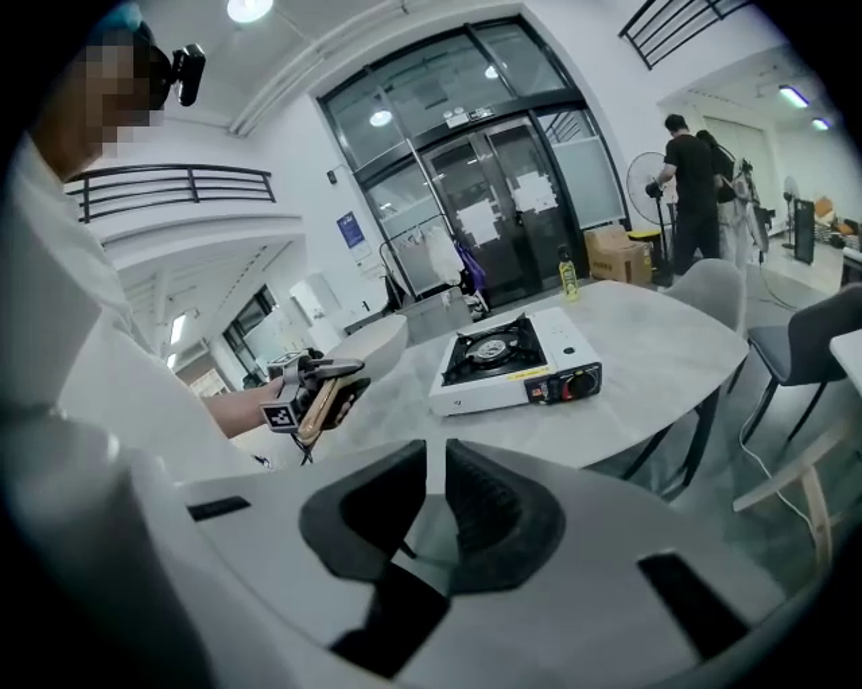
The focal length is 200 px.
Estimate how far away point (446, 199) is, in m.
2.427
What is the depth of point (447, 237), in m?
2.246
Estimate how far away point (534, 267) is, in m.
2.614
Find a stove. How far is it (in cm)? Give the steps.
Pixel: (517, 365)
Endpoints: (436, 375), (592, 349)
Size in pixels = sqrt((592 - 436)^2 + (375 - 349)^2) = 158 px
Real size ≈ 30.5 cm
Distance = focal length * real size / size in pixels = 200 * 30.5 / 158 = 38.6 cm
